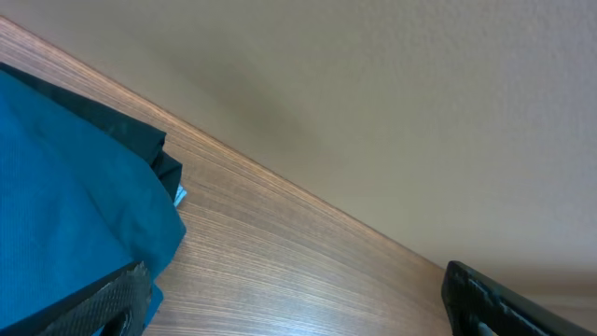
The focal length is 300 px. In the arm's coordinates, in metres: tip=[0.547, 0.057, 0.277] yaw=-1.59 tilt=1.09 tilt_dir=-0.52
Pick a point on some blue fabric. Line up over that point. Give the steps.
Blue fabric: at (61, 248)
Spot straight below the gripper: (93, 296)
Offset right in the image: about -0.048 m
Offset up in the image: about 0.021 m
Image right, in the arm's axes = (cos(yaw), sin(yaw)) = (cos(-1.59), sin(-1.59)) = (-0.019, -1.000)
Image up, in the arm's axes = (-sin(yaw), cos(yaw)) = (1.000, -0.019)
Move = offset right * image right + offset up * image up = -0.048 * (-0.019, -1.000) + 0.021 * (1.000, -0.019) = (0.022, 0.048) m
New position = tip + move = (0.547, 0.057) + (0.022, 0.048) = (0.569, 0.105) m
Distance to move = sqrt(0.022^2 + 0.048^2) = 0.053 m
Lined up before moving (within 0.02 m)? 0.053 >= 0.02, so no
